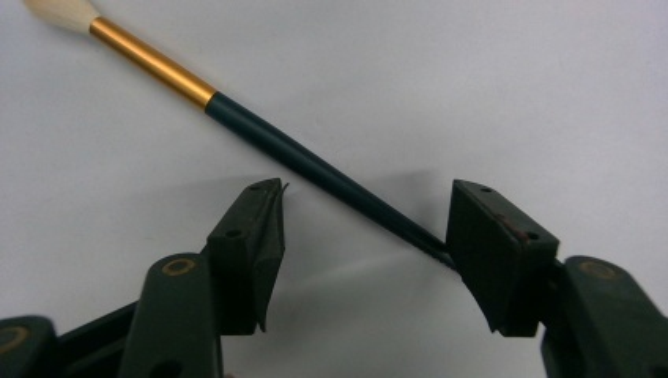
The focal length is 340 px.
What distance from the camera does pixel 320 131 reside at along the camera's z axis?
0.105 metres

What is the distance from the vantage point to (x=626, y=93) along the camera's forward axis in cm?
11.6

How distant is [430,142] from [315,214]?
0.043 metres

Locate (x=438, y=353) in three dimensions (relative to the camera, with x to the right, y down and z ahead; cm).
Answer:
(3.6, 5.6, 11.6)

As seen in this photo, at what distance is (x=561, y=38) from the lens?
0.367 ft

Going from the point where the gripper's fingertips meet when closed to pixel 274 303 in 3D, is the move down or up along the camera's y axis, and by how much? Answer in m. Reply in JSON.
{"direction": "down", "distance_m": 0.028}

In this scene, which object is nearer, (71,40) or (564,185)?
(71,40)

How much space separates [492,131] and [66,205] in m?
0.132

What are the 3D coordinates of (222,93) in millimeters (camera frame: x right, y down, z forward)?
(-33, -28, 100)

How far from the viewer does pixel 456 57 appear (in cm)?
10.8

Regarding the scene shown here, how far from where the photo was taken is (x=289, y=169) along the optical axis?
105mm

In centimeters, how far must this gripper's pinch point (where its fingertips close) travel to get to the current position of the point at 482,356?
6.6

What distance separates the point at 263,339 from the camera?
0.108 metres

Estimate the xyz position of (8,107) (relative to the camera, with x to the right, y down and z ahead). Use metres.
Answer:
(-0.090, -0.023, 0.094)

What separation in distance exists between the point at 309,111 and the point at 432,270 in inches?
2.56

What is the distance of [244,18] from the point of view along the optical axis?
10.0cm

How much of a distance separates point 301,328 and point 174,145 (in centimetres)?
6.9

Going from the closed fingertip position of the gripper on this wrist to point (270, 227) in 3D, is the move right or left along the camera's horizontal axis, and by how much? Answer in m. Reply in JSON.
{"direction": "left", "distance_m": 0.024}

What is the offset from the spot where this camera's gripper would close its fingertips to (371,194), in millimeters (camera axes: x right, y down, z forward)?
(2, -6, -8)

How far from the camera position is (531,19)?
0.361 ft

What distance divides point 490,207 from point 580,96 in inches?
2.78

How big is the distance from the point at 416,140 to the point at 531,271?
0.055 m

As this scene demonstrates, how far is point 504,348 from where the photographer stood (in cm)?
11.8

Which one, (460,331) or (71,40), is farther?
(460,331)
